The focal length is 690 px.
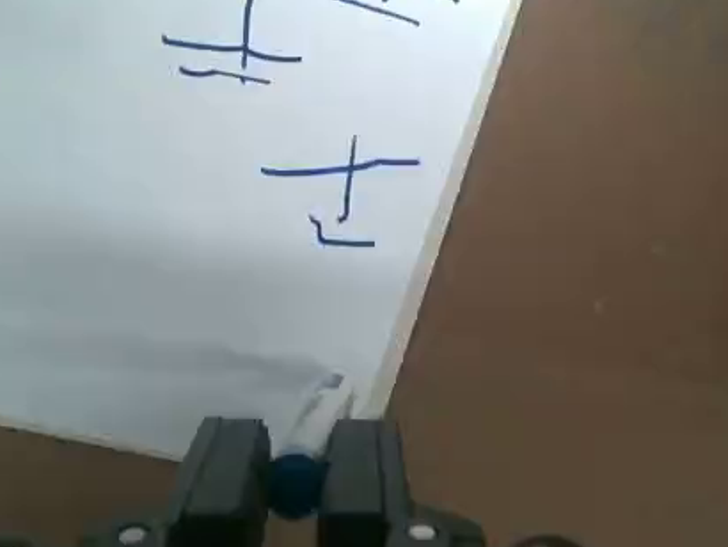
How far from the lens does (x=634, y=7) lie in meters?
0.313

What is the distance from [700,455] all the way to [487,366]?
0.447 ft

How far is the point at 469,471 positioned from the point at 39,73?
0.264m

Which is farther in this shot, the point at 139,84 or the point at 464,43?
the point at 464,43

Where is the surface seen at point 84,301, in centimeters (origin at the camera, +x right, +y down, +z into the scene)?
(-11.7, 1.1, 28.5)

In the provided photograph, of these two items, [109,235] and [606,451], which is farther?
[606,451]

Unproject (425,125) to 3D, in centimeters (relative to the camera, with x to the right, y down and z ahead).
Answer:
(2.7, -6.6, 30.2)

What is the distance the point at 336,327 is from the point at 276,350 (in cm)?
2.9

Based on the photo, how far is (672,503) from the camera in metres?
0.375

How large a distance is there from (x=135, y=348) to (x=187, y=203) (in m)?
0.067

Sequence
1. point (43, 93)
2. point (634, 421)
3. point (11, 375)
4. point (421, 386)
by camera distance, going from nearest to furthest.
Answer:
point (43, 93) → point (11, 375) → point (421, 386) → point (634, 421)

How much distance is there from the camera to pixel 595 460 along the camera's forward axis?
359mm

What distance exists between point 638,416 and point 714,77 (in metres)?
0.173

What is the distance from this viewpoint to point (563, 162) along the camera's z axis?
32.1 cm

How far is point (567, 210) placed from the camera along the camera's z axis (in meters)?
0.326

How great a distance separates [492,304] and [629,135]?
103 millimetres

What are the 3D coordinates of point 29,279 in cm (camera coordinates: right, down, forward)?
(-13.8, 0.3, 27.8)

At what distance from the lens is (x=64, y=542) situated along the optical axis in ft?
0.998

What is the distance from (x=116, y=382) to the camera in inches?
11.62

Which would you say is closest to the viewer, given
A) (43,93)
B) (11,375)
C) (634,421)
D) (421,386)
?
(43,93)

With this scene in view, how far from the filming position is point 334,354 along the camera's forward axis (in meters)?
0.314

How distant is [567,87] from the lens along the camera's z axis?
1.029 ft

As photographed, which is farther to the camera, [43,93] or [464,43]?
[464,43]
